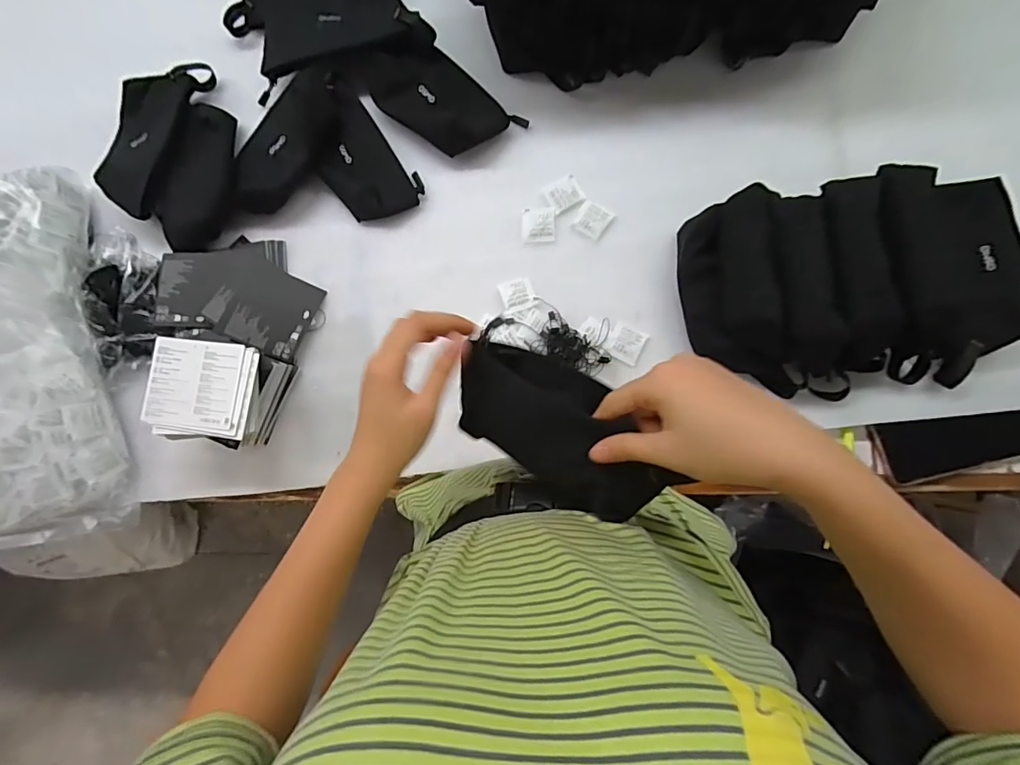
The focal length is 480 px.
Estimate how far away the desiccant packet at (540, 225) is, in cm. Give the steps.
Endpoints: (538, 208), (538, 243)
Real size ≈ 4.3 cm
Apparent size = 243 − 208 = 35 px
Distance = focal length × real size ÷ apparent size = 480 × 4.3 ÷ 35 = 59.0 cm
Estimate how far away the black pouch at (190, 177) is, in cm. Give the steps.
Endpoints: (225, 111), (174, 251)
Real size ≈ 18.7 cm
Apparent size = √((225 − 174)² + (251 − 111)²) = 149 px
Distance = focal length × real size ÷ apparent size = 480 × 18.7 ÷ 149 = 60.2 cm
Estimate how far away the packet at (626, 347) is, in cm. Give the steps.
Endpoints: (607, 336), (642, 351)
Real size ≈ 4.3 cm
Apparent size = √((642 − 607)² + (351 − 336)²) = 38 px
Distance = focal length × real size ÷ apparent size = 480 × 4.3 ÷ 38 = 54.3 cm
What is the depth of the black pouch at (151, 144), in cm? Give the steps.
Endpoints: (205, 63), (129, 215)
Real size ≈ 21.5 cm
Apparent size = √((205 − 129)² + (215 − 63)²) = 170 px
Distance = focal length × real size ÷ apparent size = 480 × 21.5 ÷ 170 = 60.7 cm
